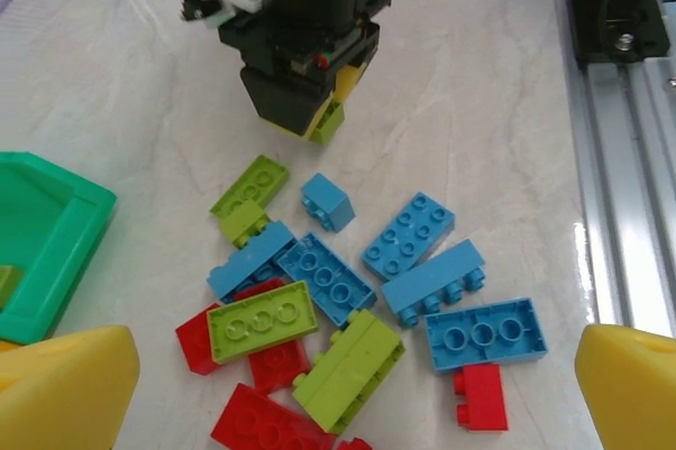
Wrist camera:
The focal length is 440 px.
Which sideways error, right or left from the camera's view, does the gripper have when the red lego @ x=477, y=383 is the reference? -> left
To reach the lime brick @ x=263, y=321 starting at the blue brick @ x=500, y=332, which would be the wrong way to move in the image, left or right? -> right
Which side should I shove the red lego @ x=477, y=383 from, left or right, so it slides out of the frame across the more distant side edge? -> right
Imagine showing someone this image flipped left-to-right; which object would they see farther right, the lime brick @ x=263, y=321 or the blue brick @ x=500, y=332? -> the lime brick
